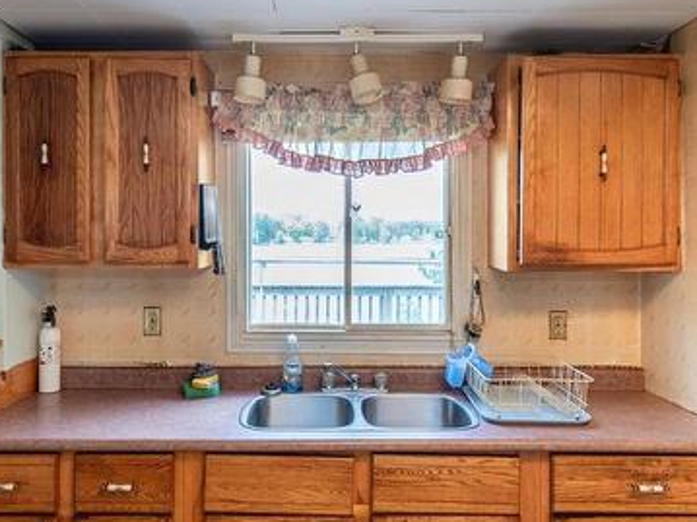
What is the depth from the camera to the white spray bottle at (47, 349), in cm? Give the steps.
Edges: (49, 304), (49, 393)
Actual size parallel to the image plane: about 33.7 cm
Apparent size = 393 - 304 = 89 px
Focal length: about 550 px
Depth = focal length * actual size / apparent size = 550 * 33.7 / 89 = 208.3 cm
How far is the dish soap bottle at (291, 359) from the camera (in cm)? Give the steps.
Edges: (293, 333), (291, 392)
Actual size parallel to the image plane: about 22.8 cm
Apparent size = sqrt((293 - 291)^2 + (392 - 333)^2) = 59 px
Depth = focal length * actual size / apparent size = 550 * 22.8 / 59 = 212.5 cm
